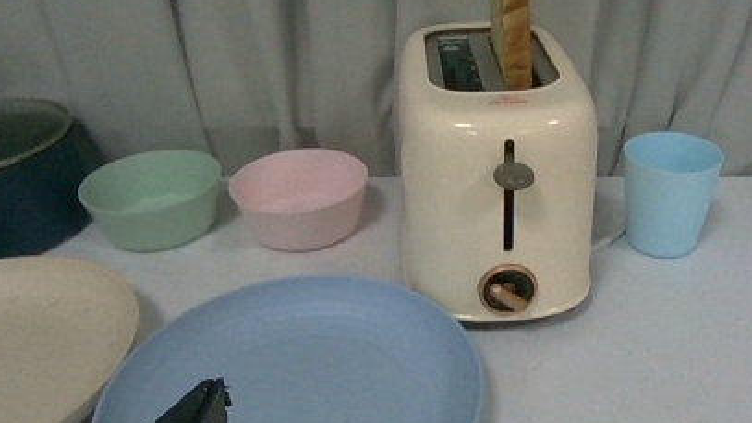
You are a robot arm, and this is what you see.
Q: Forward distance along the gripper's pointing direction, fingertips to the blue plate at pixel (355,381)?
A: 281 millimeters
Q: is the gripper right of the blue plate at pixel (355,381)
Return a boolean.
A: true
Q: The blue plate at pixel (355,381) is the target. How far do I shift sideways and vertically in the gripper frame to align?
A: 61 millimeters to the left, 257 millimeters down
